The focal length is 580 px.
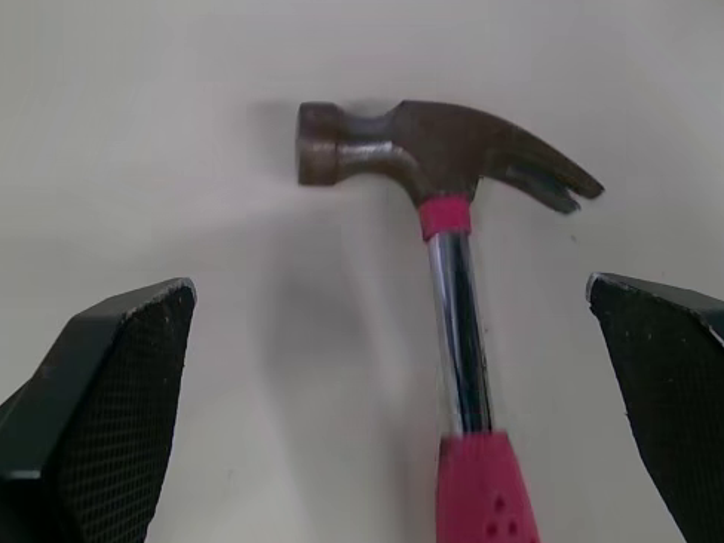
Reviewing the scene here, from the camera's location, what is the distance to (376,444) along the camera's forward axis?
0.409ft

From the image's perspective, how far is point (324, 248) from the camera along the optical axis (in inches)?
5.31

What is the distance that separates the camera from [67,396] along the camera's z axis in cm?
6.1

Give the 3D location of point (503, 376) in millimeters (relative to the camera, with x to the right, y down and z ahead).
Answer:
(31, 23, 131)

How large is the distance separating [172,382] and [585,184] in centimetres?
11.0

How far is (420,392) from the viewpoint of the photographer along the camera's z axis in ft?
0.42

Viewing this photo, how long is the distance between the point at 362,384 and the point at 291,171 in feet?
0.17

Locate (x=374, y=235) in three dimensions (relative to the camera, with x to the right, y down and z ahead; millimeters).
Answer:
(3, -9, 137)

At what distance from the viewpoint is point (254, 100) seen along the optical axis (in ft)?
0.47

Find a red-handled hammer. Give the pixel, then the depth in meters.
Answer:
(453, 264), 0.133 meters

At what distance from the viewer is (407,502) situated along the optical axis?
12.2 cm

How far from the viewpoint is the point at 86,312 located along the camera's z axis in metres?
0.07

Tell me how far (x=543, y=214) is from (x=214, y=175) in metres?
0.08

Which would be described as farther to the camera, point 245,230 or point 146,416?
point 245,230

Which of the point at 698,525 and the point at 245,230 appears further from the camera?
the point at 245,230

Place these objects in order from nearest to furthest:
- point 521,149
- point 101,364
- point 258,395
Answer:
1. point 101,364
2. point 258,395
3. point 521,149

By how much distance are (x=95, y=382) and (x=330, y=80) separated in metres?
0.10

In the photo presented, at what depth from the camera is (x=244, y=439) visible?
0.12 m
